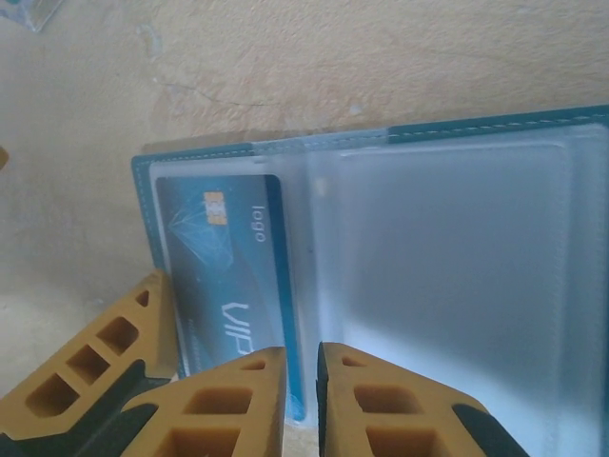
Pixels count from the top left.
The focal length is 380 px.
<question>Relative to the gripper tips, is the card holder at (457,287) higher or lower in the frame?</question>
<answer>The card holder at (457,287) is higher in the frame.</answer>
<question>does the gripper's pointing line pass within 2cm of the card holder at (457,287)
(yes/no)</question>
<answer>no</answer>
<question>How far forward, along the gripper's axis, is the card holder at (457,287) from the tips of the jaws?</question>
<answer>The card holder at (457,287): 1cm.</answer>
